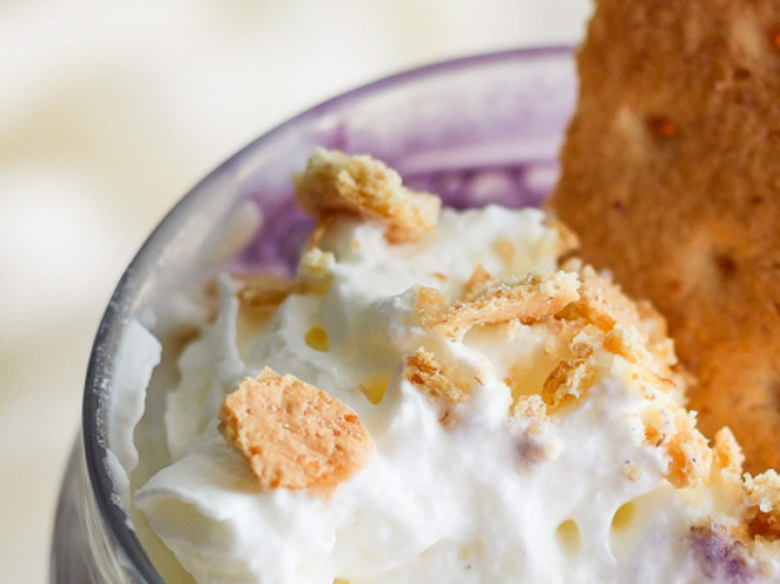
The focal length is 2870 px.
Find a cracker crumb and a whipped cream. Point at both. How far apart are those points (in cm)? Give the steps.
Cracker crumb: pixel (294, 434), depth: about 19.8 cm
Whipped cream: pixel (485, 494), depth: about 20.0 cm
Difference across the image: about 1.4 cm
Depth difference = 20.0 - 19.8 = 0.2 cm
Straight-line distance = sqrt(difference across the image^2 + depth difference^2) = sqrt(1.4^2 + 0.2^2) = 1.4 cm
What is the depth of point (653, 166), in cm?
22.5
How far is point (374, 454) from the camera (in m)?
0.199
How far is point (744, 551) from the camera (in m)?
0.198
